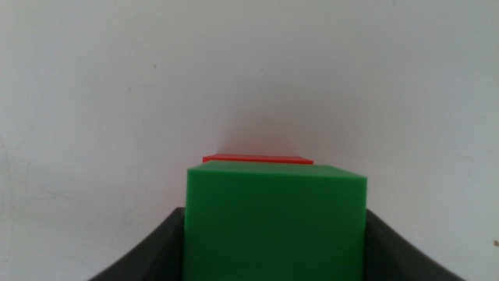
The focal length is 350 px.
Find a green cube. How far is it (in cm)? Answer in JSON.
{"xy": [276, 214], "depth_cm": 10.3}
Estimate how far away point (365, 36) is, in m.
0.213
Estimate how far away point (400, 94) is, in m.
0.214
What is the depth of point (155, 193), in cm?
20.9
